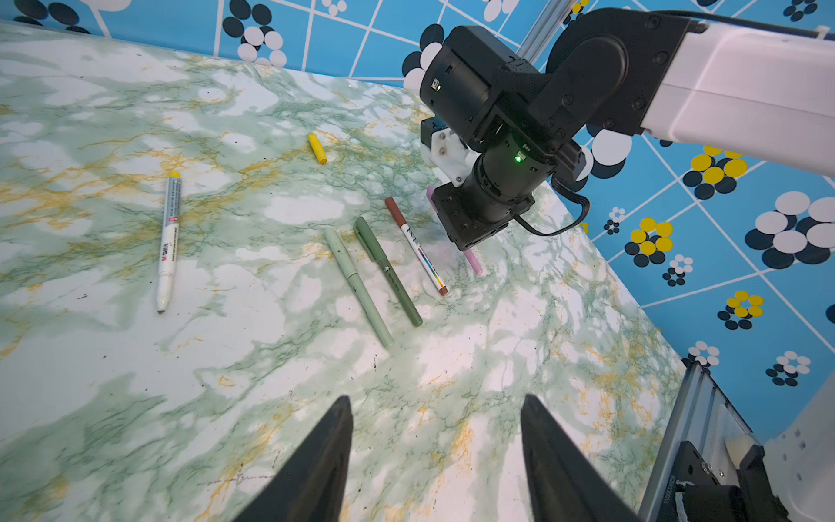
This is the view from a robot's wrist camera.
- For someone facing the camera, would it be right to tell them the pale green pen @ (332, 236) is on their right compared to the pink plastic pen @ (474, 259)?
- yes
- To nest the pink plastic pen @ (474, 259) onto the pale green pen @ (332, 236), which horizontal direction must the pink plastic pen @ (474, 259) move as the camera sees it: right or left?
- left
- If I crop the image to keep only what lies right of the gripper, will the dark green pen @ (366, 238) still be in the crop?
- no
